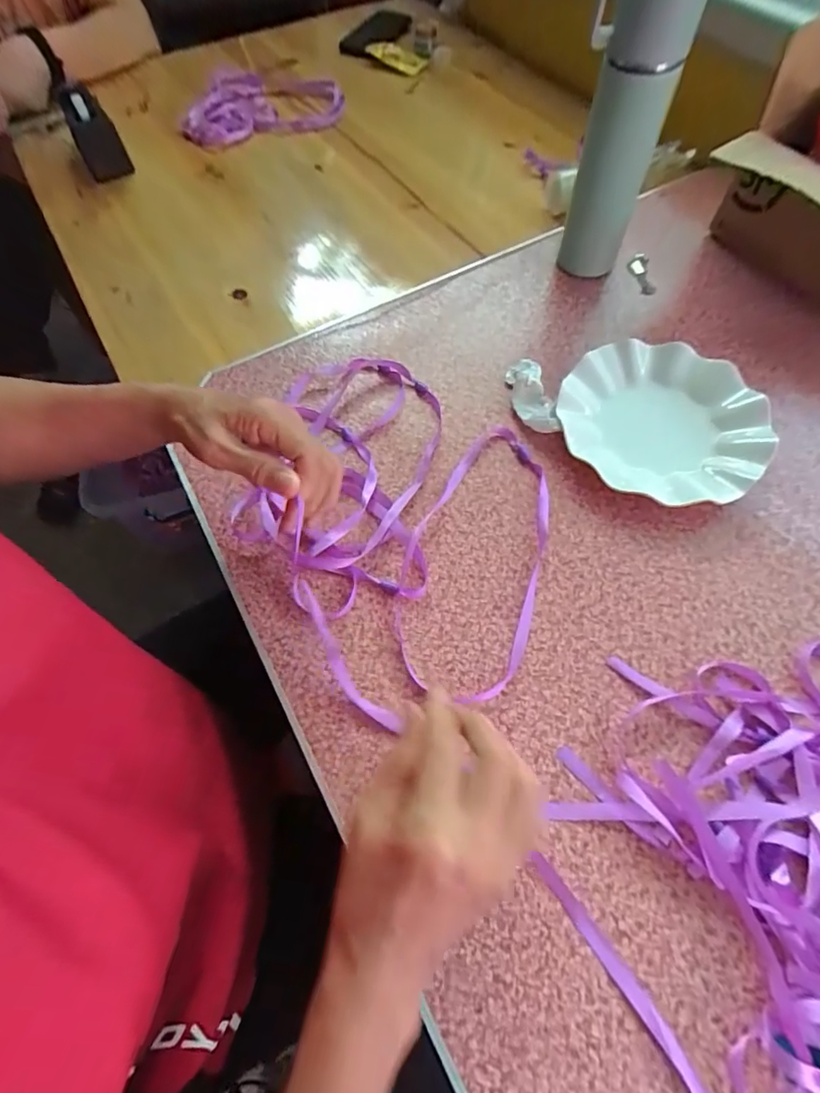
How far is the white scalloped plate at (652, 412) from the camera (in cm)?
46.0
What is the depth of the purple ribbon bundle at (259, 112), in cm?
88.1
